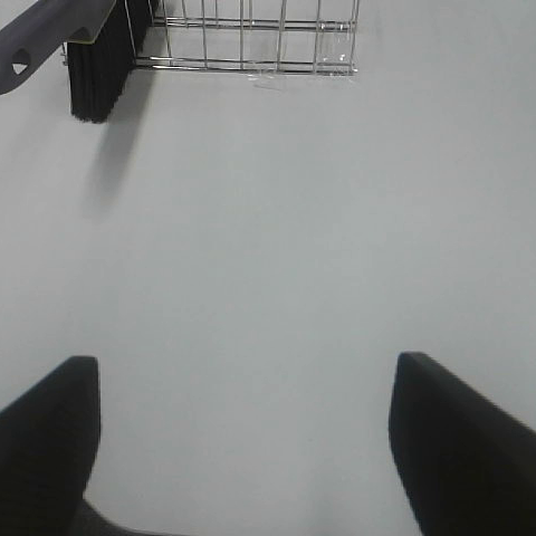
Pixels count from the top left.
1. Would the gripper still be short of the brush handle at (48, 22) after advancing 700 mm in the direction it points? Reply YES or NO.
NO
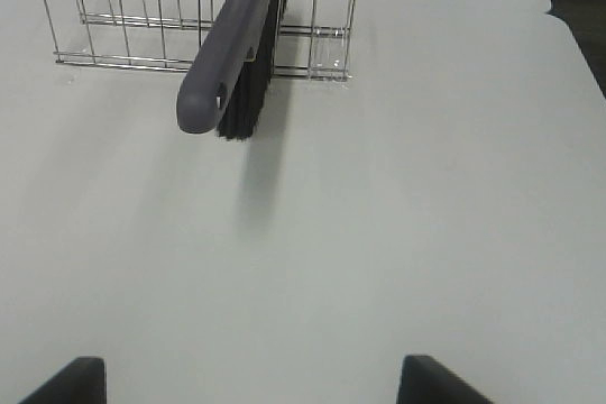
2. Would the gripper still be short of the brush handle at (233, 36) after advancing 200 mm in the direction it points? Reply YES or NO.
YES
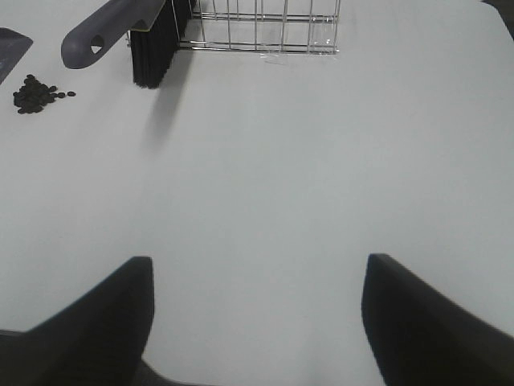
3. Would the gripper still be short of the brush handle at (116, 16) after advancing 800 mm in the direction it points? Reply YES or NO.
NO
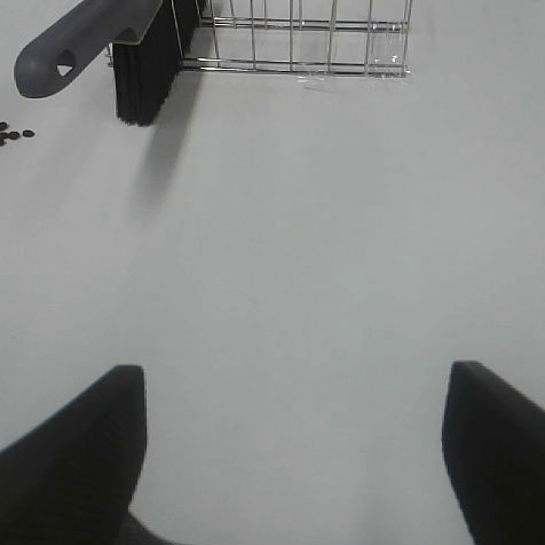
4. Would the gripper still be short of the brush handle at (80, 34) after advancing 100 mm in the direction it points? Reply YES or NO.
YES
